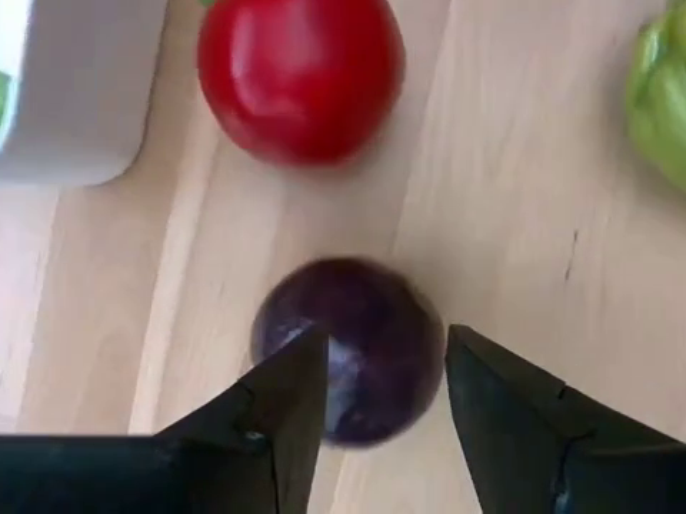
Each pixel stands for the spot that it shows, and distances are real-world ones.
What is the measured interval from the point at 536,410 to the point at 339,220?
0.452 ft

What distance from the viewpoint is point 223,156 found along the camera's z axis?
19.4 cm

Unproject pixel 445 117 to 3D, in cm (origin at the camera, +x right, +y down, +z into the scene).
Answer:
(4.2, -5.7, 19.0)

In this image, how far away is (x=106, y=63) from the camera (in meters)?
0.152

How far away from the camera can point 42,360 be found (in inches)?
7.92

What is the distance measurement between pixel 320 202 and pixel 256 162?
0.031 m

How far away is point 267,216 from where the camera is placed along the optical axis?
0.195 metres

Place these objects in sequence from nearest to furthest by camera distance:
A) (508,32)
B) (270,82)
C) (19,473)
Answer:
(19,473), (270,82), (508,32)

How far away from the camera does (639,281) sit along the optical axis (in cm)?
19.4

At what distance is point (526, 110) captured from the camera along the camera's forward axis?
0.190m

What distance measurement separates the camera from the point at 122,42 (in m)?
0.158

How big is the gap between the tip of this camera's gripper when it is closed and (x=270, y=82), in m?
0.083

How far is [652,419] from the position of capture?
19.8 centimetres

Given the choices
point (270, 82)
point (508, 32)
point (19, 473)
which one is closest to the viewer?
point (19, 473)

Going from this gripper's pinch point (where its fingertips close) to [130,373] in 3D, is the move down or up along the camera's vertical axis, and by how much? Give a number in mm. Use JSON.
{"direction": "down", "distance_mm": 30}

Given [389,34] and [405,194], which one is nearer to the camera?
[389,34]

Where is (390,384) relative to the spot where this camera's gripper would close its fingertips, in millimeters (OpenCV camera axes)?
(3, 18, 29)

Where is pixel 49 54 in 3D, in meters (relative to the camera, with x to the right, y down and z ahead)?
(-0.077, -0.053, 0.122)

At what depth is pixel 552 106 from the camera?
18.9 cm

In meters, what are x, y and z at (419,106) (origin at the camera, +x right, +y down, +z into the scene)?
(0.031, -0.062, 0.190)

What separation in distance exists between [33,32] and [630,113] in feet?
0.621

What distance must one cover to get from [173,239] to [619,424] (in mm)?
176

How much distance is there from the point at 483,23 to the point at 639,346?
0.151 meters

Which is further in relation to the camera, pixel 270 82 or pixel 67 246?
pixel 67 246

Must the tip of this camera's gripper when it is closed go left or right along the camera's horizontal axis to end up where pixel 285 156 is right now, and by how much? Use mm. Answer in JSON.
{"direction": "left", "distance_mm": 31}

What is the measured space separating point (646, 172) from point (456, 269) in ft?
0.292
